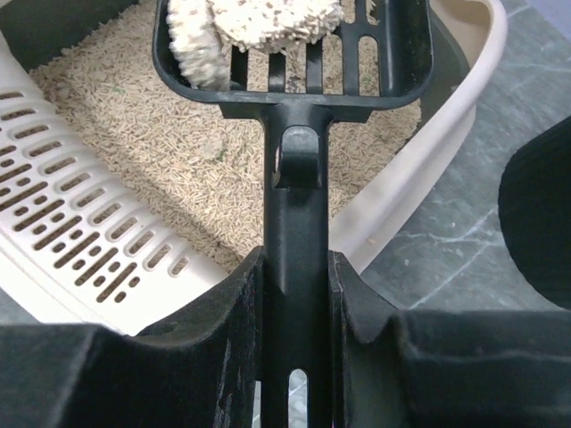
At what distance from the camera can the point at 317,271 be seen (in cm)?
12.5

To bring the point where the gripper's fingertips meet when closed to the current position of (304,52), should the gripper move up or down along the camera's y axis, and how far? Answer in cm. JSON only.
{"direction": "up", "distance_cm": 8.5}

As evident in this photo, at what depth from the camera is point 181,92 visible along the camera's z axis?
0.439ft

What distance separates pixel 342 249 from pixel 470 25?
200 mm

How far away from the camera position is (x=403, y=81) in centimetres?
15.6

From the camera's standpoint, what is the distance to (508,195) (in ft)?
1.132

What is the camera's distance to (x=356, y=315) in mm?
81

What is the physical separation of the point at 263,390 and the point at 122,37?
0.934 feet

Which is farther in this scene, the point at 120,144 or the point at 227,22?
the point at 120,144

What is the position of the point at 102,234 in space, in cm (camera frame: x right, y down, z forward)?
(-9.6, 1.1, 21.1)

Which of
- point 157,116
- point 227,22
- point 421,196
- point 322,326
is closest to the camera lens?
point 322,326

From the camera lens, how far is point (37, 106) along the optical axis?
0.229m

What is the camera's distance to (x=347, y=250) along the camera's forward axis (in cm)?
21.8

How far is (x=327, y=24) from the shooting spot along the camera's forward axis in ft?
0.511

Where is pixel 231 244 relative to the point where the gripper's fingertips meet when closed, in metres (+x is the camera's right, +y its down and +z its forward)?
(-0.045, 0.004, 0.134)

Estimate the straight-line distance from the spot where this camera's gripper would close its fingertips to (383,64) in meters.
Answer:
0.090

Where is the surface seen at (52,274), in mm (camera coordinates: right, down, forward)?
(-113, 29, 197)

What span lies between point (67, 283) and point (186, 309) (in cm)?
13.3

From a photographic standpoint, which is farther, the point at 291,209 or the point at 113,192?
the point at 113,192

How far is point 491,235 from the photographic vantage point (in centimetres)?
34.7

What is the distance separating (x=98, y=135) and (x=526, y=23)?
0.462 m

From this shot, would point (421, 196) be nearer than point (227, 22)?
No

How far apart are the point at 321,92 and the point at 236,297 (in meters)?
0.095

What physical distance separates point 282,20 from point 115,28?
20.8 centimetres

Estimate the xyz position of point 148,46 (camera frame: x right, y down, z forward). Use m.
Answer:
(-0.103, -0.127, 0.301)

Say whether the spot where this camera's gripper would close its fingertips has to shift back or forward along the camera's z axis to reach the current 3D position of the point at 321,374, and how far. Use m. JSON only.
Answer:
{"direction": "back", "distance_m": 0.033}

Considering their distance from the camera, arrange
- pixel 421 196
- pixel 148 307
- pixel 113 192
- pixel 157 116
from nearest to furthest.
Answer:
pixel 148 307 → pixel 113 192 → pixel 421 196 → pixel 157 116
